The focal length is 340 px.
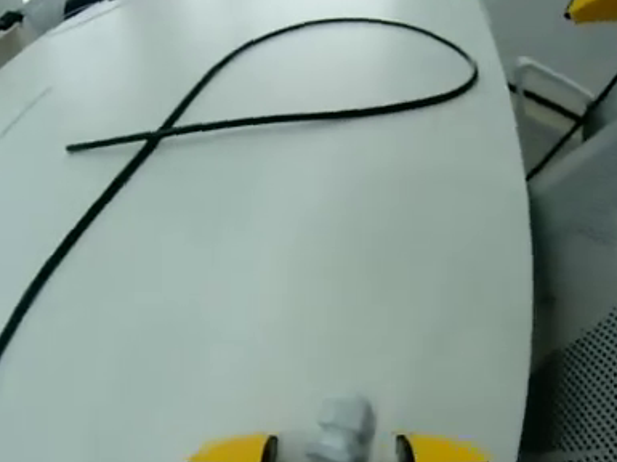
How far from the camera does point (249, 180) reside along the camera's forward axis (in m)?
0.208

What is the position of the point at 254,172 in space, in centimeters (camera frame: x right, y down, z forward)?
(-3.5, -3.8, 21.3)

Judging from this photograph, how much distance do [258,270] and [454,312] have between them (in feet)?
0.332

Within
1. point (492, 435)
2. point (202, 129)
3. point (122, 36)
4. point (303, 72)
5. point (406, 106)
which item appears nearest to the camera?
point (492, 435)

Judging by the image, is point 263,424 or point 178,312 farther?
point 178,312

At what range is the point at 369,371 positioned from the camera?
13.8 cm

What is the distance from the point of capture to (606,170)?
0.153 meters

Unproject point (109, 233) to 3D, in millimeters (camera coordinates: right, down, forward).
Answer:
(-123, -3, 185)

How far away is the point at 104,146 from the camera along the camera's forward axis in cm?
23.9

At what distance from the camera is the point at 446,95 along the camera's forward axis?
0.280 meters

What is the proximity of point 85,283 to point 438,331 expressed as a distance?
19.4 cm

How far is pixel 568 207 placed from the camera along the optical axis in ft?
0.589

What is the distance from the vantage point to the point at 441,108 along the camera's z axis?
0.888ft

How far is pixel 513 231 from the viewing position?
0.617 ft

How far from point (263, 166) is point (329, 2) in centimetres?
44.7

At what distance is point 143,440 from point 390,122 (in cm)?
25.9

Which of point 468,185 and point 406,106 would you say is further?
point 406,106

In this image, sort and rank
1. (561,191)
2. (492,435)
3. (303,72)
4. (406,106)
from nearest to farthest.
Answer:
(492,435) < (561,191) < (406,106) < (303,72)

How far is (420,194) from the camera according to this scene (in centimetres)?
20.3

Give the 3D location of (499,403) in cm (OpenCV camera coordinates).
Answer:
(9.0, 7.9, 12.6)

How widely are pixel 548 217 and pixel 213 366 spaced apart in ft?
0.746

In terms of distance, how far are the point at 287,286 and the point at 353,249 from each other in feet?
0.132

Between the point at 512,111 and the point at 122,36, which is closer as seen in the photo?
the point at 512,111
